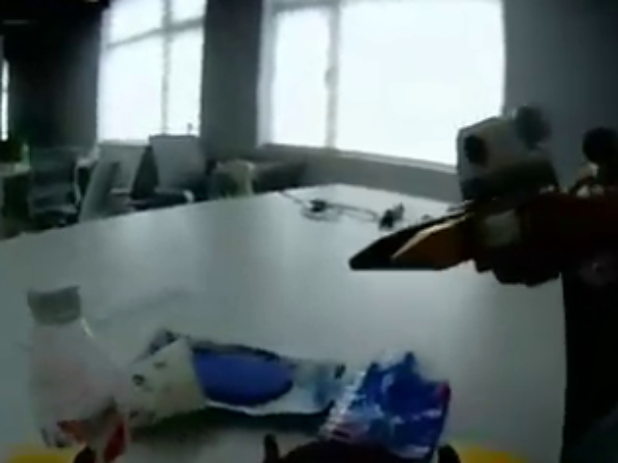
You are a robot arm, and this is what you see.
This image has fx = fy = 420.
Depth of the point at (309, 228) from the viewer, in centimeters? 115.6 cm
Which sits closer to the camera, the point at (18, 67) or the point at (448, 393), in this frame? The point at (448, 393)
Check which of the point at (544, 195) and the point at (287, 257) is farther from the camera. The point at (287, 257)
